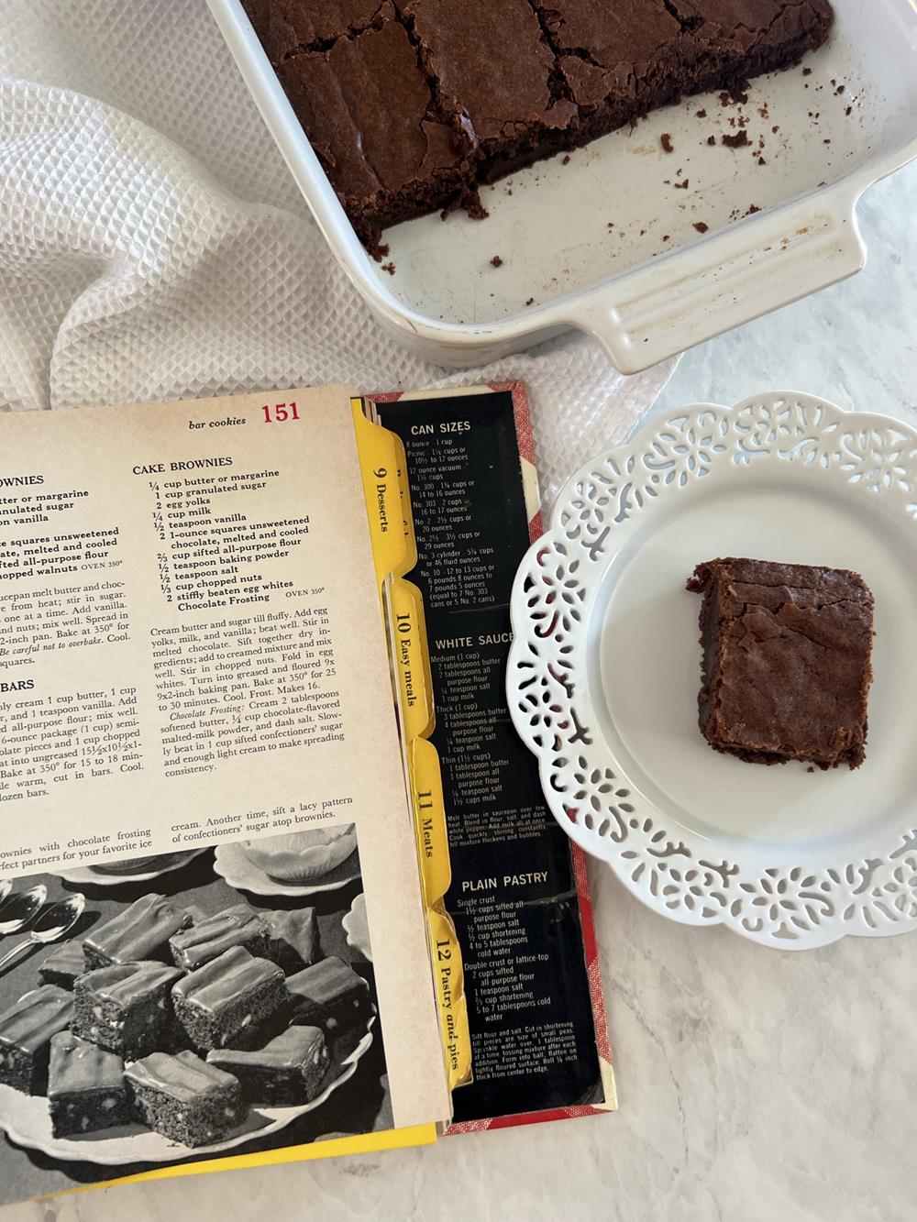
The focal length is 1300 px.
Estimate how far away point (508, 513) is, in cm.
46.3
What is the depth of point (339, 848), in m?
0.449
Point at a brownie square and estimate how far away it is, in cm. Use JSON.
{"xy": [376, 126], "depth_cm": 44.6}
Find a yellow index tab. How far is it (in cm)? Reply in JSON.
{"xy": [383, 494], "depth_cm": 46.0}
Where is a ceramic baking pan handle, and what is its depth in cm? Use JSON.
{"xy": [725, 280], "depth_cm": 41.1}
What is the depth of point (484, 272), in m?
0.462
